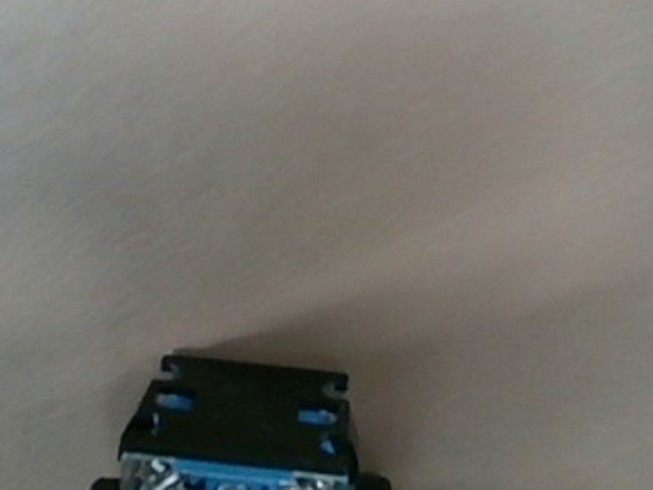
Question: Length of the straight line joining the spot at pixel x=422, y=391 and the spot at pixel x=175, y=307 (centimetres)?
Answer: Looks like 4 cm.

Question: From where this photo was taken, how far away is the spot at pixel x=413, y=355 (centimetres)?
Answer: It's roughly 15 cm from the lens.

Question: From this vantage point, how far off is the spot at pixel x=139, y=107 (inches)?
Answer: The camera is 5 in from the spot at pixel x=139, y=107.

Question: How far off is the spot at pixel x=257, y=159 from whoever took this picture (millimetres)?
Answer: Its depth is about 137 mm.

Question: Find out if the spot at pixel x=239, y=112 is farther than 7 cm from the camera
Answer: yes

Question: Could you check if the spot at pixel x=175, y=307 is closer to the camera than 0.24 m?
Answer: yes

